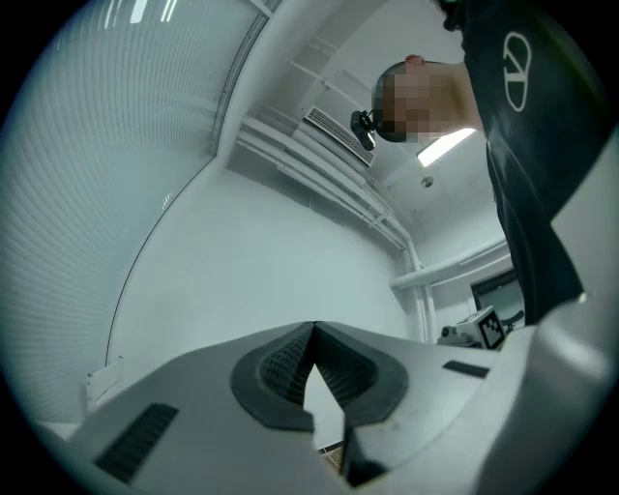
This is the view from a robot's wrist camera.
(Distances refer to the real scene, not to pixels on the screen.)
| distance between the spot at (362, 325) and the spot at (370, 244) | 136 centimetres |
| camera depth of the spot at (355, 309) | 150 centimetres |
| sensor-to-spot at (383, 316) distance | 172 centimetres |
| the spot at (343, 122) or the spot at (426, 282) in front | The spot at (343, 122) |
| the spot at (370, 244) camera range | 235 centimetres |
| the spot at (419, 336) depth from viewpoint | 166 centimetres |
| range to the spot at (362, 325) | 145 centimetres |
